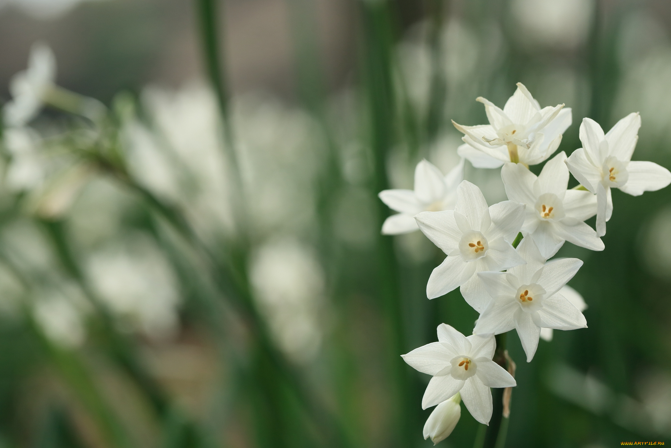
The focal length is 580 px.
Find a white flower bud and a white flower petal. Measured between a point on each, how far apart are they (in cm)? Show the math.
White flower bud: pixel (443, 419), depth ≈ 17.0 cm
White flower petal: pixel (561, 314), depth ≈ 15.9 cm
Offset across the image ≈ 4.4 cm
Depth offset = 17.0 − 15.9 = 1.1 cm
Total distance = √(offset across the image² + depth offset²) = √(4.4² + 1.1²) = 4.5 cm
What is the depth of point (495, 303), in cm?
15.3
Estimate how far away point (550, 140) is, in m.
0.168
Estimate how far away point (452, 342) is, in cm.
16.2
